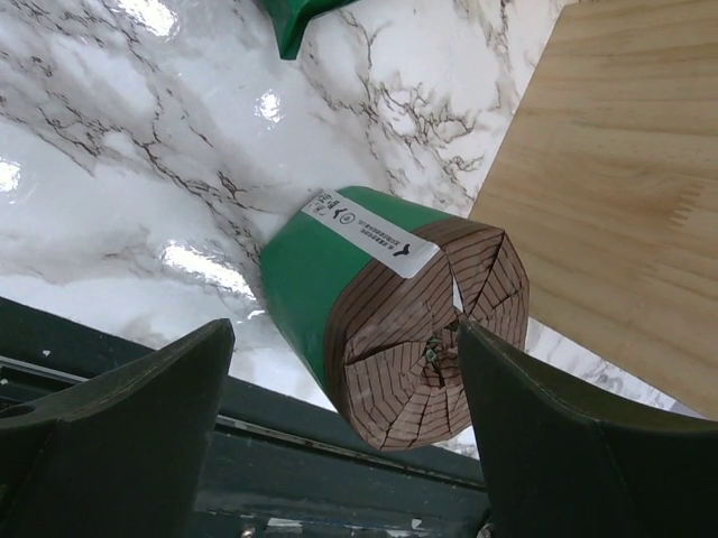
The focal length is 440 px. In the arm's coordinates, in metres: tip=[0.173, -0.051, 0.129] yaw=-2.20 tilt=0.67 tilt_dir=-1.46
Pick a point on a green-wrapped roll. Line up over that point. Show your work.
Green-wrapped roll: at (373, 275)
Going straight down, the gripper lands at: (240, 227)
Error right in the image ~ 0.028 m
Error up in the image ~ 0.003 m
Image right, in the arm's axes = (cos(yaw), sin(yaw)) = (cos(-2.20), sin(-2.20)) = (-0.589, -0.808)
Image up, in the arm's axes = (-sin(yaw), cos(yaw)) = (0.808, -0.589)
Move = error right * image right + error up * image up = 0.028 * (-0.589, -0.808) + 0.003 * (0.808, -0.589) = (-0.014, -0.024) m
Goal = tip + move = (0.173, -0.051) + (-0.014, -0.024) = (0.159, -0.075) m
Distance to move = sqrt((-0.014)**2 + (-0.024)**2) = 0.028 m
Lined up before the move (within 0.02 m)? 0.028 >= 0.02, so no
